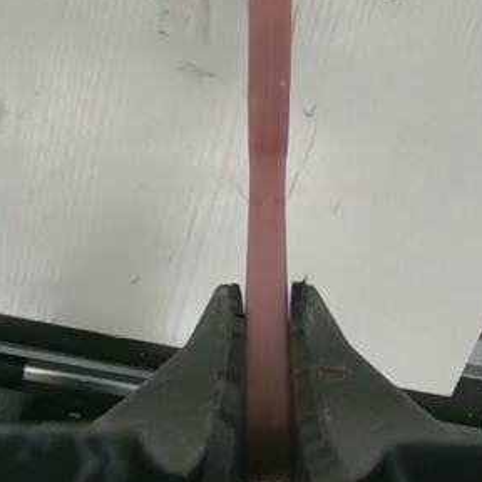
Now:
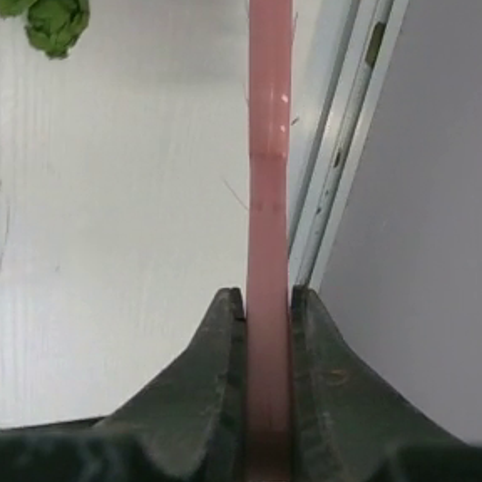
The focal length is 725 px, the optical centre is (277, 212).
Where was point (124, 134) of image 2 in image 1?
[429, 88]
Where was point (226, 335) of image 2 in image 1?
on the gripper
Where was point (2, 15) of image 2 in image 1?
out of view
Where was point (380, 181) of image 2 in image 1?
out of view
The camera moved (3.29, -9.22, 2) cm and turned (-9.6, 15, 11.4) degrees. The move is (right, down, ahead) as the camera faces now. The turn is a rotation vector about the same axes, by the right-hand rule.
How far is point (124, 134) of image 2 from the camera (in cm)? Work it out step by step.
In image 1: (429, 88)
Lens distortion: small
Corrected for the turn = (429, 88) rotated by (9.6, -15, -11.4) degrees = (200, -49)
Shift in y = -49 − 134 = -183 px
Pixels from centre = -49 − 212 = -261 px
Depth = (focal length × move down − pixels from centre × move ahead) / shift = (725 × (-9.22) − (-261) × 2) / (-183) = (-6684.5 − (-522)) / (-183) = -6162.5 / (-183) = 33.7 cm
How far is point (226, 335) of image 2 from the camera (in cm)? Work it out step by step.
In image 1: it moves with the camera, so can't triangulate
Depth ≈ 11.2 cm
